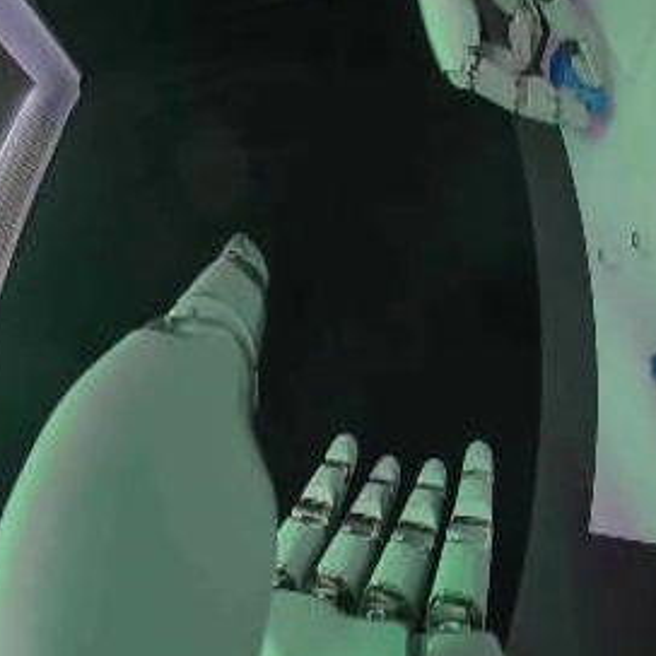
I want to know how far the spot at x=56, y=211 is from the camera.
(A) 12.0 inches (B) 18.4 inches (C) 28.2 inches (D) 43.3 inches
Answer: D
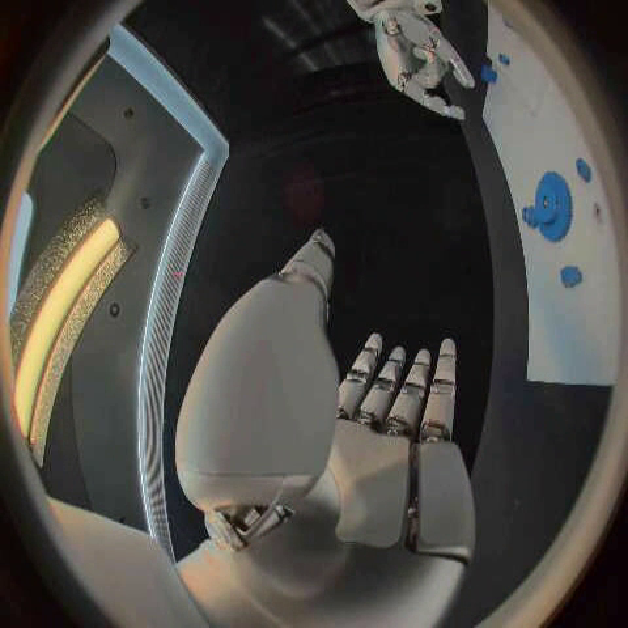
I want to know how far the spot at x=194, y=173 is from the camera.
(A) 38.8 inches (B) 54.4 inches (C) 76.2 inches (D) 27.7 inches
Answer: B
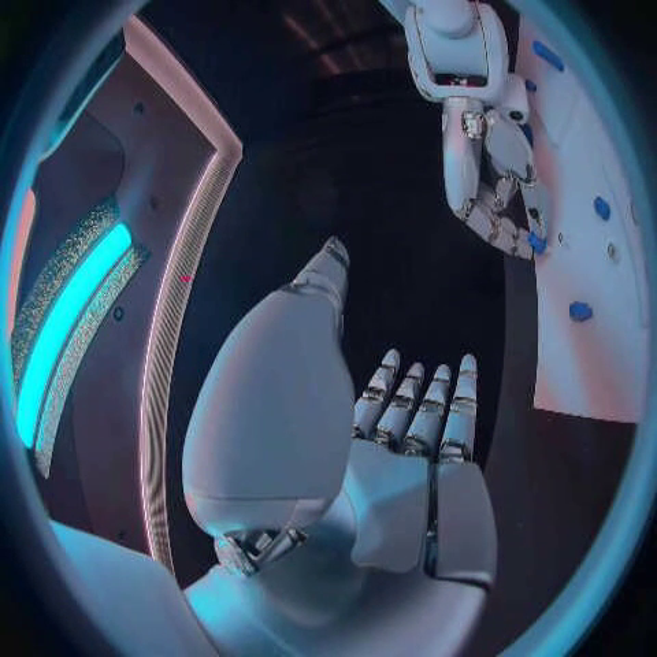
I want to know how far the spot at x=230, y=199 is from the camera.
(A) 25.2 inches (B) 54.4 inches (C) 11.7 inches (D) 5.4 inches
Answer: B
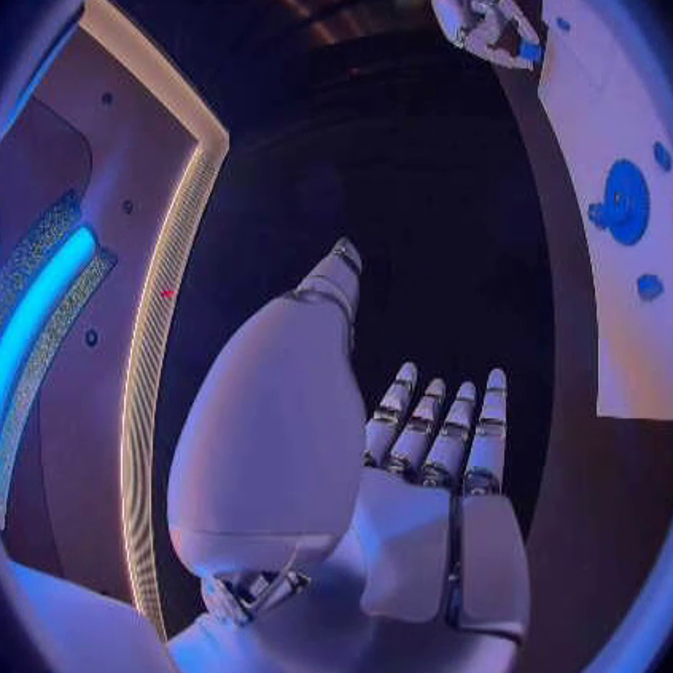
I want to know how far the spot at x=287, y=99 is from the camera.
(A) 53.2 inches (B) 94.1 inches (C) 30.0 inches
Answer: A
